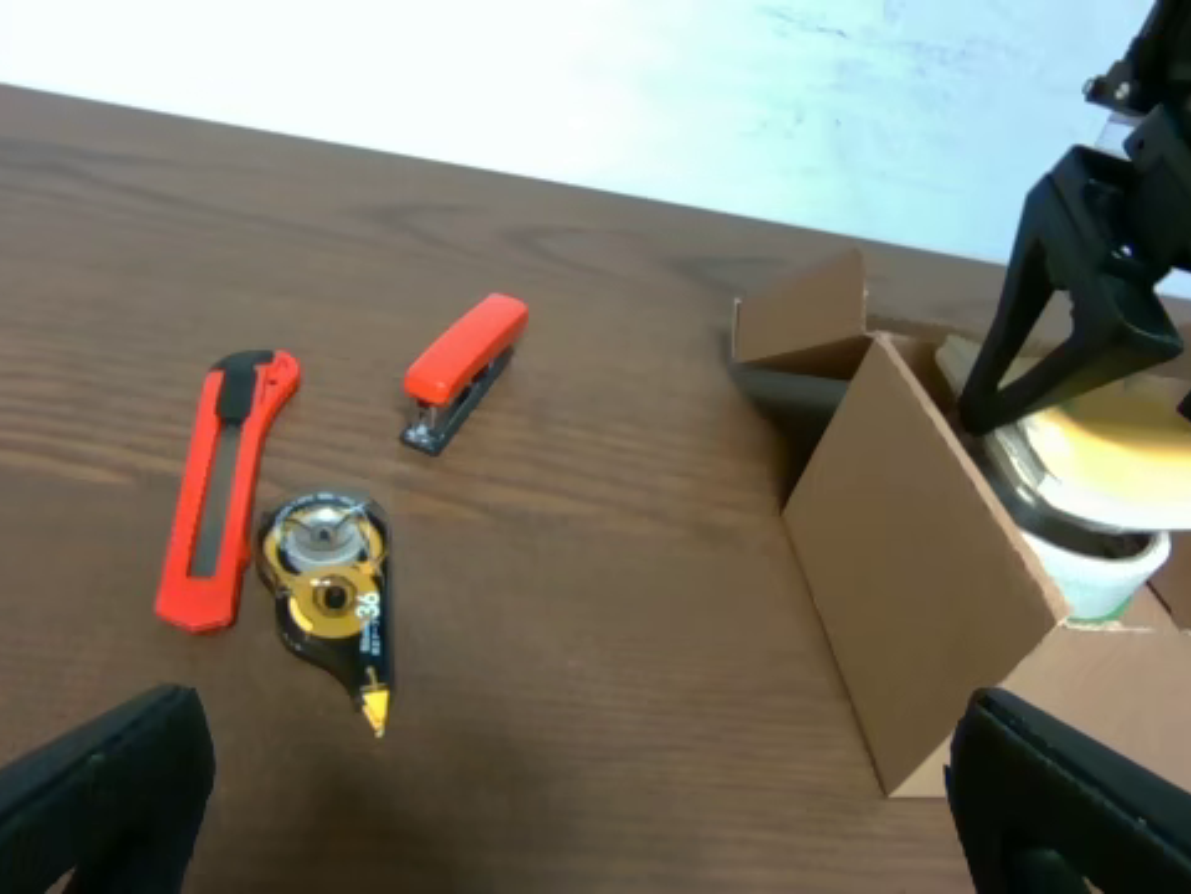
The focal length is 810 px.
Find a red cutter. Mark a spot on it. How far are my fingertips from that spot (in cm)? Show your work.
Where the fingertips would meet: at (566, 734), depth ~ 9.5 cm
Red cutter: at (251, 383), depth ~ 34.2 cm
Forward = object depth - fingertip depth = 34.2 - 9.5 = 24.7 cm
Right of the fingertips ~ -13.6 cm
Down from the fingertips ~ -6.2 cm
Distance = sqrt(forward**2 + right**2 + down**2) = sqrt(24.7**2 + (-13.6)**2 + (-6.2)**2) = 28.9 cm
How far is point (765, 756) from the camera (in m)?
0.27
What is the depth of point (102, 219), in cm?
43.3
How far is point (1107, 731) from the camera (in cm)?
25.2
